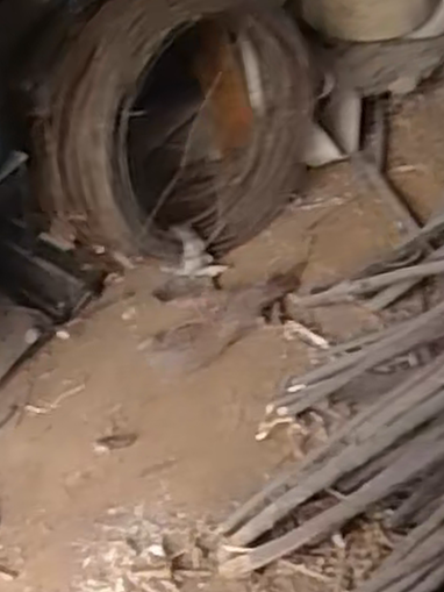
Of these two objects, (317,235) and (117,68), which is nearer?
(117,68)

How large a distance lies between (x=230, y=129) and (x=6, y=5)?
2.056 feet

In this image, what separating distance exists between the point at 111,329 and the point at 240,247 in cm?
41.4

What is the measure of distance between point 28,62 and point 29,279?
0.502 meters

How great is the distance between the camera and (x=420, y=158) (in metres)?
2.443

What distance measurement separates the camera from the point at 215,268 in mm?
2135

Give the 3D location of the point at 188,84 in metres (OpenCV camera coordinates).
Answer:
(-0.076, -0.483, 2.083)

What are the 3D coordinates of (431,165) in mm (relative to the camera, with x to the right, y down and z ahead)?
(549, -343, 2427)

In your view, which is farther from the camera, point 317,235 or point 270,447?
point 317,235

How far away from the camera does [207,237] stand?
211.9 centimetres

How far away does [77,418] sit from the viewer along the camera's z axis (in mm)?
1821

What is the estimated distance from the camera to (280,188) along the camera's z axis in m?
2.345

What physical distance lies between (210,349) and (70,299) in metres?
0.335

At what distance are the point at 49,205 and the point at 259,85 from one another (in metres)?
0.554

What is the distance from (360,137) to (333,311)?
0.644 metres

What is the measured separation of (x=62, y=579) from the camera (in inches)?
63.00

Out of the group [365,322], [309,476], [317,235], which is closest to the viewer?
[309,476]

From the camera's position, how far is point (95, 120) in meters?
1.758

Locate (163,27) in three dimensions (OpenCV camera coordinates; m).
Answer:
(-0.114, -0.519, 1.758)

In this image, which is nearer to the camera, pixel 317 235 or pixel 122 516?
pixel 122 516

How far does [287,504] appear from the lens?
1597 mm

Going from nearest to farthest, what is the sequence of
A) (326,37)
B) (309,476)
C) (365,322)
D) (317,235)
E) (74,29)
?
(309,476), (74,29), (365,322), (317,235), (326,37)

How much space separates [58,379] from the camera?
6.246 ft
